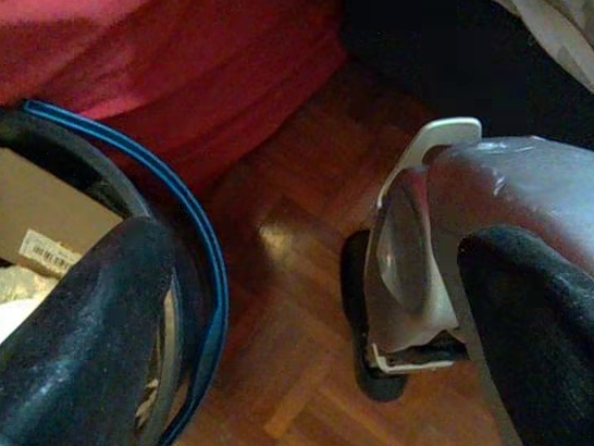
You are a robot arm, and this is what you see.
**From where the camera is, is the surface at (558,388) the more distant one compared to the parquet floor at (305,396)? Answer yes or no.**
no

**From where the camera is, is the surface at (73,0) the more distant one compared to the surface at (90,341)? Answer yes or no.**
yes

**From where the camera is, is the surface at (291,41) the more distant one compared to the surface at (153,161)? Answer yes or no.**
yes

**From where the camera is, is the surface at (279,77) the more distant one compared to the surface at (136,200)? Answer yes or no.**
yes

**Give an estimate of the distance between the surface at (73,0) and the surface at (153,161). Measure in centimeters. Leave out the unit.**
12.0

**How far does the parquet floor at (305,396) sit from the surface at (558,388), in centimeters? Leave out the unit.**
51.4

**what is distance between the surface at (291,41) and the surface at (136,200)
Measure in centimeters. Leave out the unit.**
25.3

